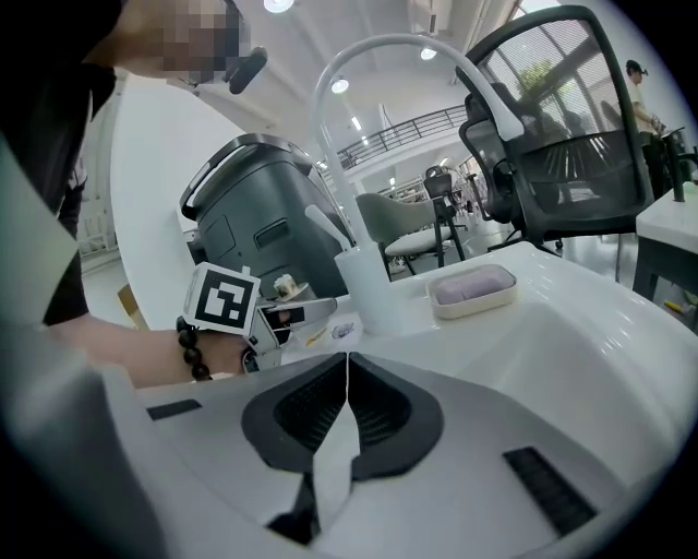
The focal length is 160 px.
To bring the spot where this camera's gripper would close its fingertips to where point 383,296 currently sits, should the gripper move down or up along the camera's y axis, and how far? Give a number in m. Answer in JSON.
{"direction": "up", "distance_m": 0.029}

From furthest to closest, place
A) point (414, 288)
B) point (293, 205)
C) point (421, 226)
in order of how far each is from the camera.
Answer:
1. point (421, 226)
2. point (293, 205)
3. point (414, 288)

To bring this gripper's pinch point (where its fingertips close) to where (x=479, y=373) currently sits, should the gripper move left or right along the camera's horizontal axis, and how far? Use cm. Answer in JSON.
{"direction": "right", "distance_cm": 11.5}

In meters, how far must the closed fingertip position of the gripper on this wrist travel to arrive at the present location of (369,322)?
0.11

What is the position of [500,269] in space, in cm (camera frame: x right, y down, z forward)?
(19.6, -1.0, 16.9)

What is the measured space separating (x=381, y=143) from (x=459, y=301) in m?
6.37

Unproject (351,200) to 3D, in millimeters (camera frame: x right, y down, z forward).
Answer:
(4, -86, 176)

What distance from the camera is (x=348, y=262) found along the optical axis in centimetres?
19.4

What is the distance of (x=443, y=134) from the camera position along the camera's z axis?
3852mm

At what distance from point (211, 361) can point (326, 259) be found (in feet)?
1.29

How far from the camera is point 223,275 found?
14.6 centimetres

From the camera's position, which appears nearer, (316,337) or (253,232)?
(316,337)

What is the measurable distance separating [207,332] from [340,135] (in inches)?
269.59

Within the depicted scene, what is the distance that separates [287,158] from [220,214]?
0.29 meters

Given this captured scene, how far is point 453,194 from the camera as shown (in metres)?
2.33

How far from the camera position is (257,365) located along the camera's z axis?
0.17 metres

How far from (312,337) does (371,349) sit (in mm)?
118

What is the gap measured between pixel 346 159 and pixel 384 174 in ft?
4.68

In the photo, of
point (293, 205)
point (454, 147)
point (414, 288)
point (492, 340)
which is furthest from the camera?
point (454, 147)

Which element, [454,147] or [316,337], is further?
[454,147]

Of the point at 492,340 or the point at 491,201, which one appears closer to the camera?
the point at 492,340

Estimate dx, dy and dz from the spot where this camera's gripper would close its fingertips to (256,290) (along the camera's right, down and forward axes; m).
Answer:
(-0.094, -0.037, 0.061)

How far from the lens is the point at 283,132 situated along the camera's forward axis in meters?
4.32

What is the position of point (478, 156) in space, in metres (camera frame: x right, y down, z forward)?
(0.760, -0.703, 0.690)

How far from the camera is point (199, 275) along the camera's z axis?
0.427 ft

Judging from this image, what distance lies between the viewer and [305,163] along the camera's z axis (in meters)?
0.50

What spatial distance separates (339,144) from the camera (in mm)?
5052
